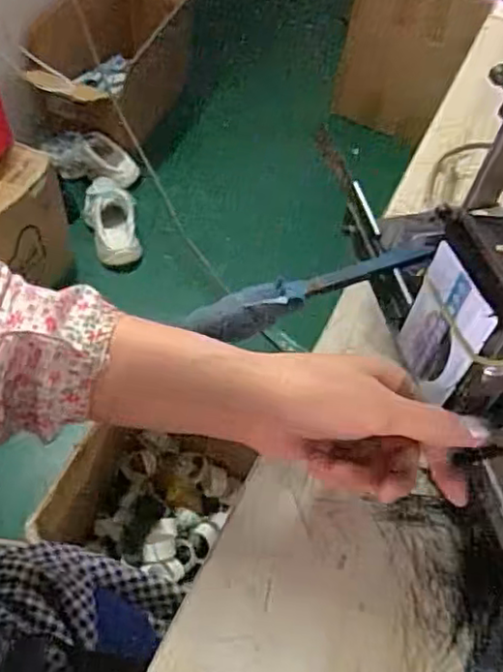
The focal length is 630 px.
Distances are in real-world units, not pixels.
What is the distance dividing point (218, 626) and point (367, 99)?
4.386ft

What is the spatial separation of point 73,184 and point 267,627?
128.1 cm

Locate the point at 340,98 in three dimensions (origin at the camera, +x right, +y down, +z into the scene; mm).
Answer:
(206, -563, 1491)

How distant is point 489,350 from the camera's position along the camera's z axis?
0.312 meters

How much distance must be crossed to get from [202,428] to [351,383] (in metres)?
0.085

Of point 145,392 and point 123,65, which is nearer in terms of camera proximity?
point 145,392

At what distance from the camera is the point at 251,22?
1439mm

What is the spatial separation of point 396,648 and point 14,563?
255mm

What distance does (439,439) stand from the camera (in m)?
0.335

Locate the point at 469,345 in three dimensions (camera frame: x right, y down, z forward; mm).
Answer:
(106, 4, 317)

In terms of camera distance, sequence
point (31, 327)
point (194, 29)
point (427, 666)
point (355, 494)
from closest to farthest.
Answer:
1. point (31, 327)
2. point (427, 666)
3. point (355, 494)
4. point (194, 29)

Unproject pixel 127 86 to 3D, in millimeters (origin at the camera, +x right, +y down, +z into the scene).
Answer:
(-297, -590, 1457)

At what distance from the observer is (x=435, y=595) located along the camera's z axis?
0.386 meters

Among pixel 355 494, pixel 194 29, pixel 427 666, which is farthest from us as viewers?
pixel 194 29

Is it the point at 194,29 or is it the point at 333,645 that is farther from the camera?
the point at 194,29

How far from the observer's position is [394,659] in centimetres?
36.5

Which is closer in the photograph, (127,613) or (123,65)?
(127,613)

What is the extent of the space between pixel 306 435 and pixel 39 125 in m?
1.310

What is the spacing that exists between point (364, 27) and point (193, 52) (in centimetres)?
38.3

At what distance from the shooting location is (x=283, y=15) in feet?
4.703

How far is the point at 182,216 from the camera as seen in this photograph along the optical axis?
1.501 meters

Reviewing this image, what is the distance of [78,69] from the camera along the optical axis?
57.20 inches

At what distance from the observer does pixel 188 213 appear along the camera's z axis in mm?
1498
